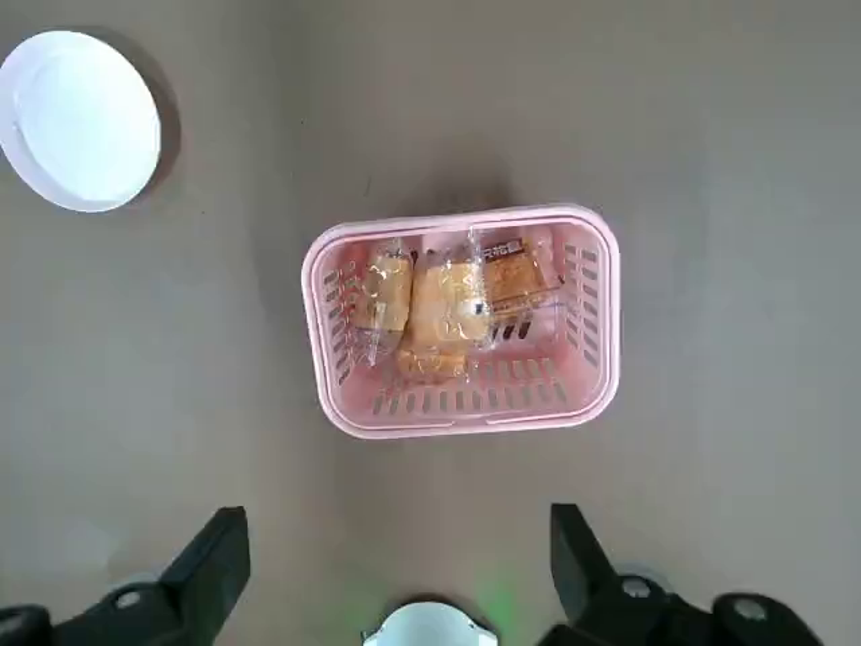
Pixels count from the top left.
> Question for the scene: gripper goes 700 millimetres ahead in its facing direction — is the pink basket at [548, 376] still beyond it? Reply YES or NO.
NO
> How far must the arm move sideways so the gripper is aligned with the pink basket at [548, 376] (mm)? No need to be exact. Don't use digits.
One hundred twenty-eight millimetres to the right
